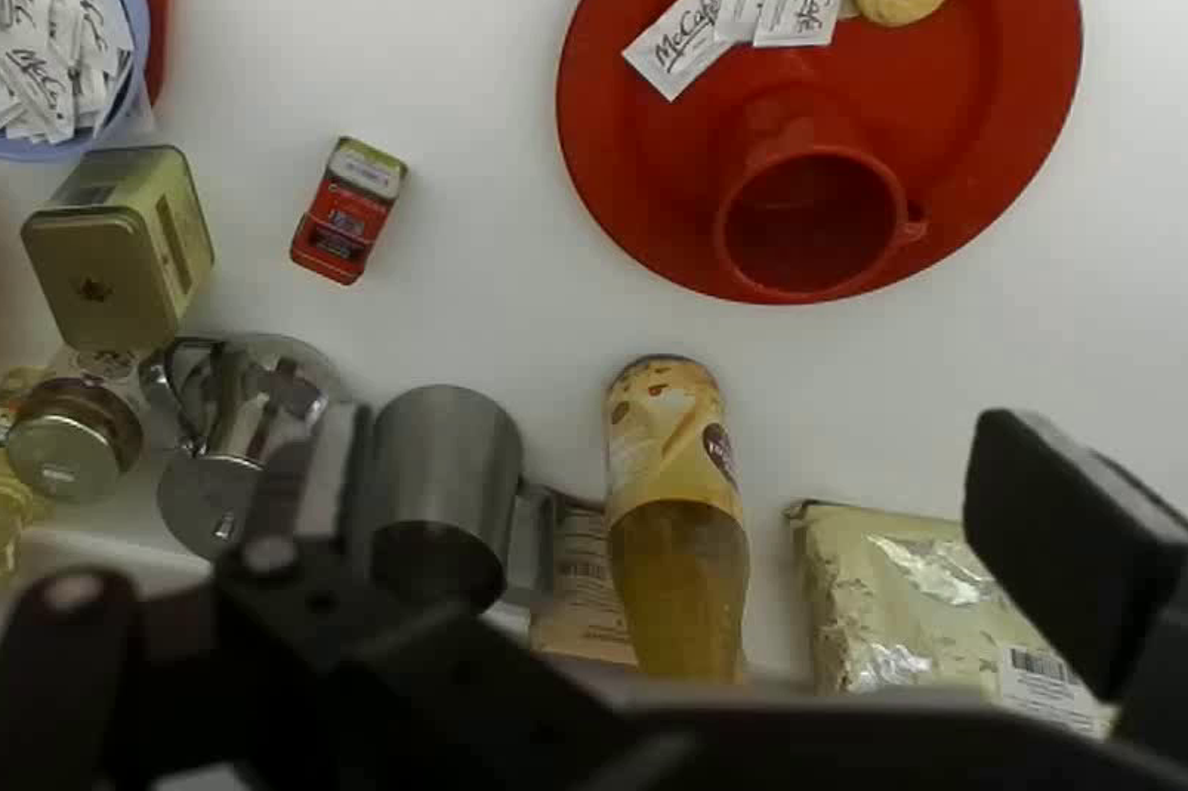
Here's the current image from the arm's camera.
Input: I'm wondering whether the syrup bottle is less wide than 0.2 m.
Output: Yes
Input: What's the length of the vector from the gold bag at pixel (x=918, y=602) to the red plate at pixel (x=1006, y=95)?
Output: It comes to 0.333 m.
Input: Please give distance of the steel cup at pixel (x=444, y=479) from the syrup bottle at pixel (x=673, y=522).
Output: Straight line: 0.156 m.
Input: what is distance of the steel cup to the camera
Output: Somewhere near 0.665 m.
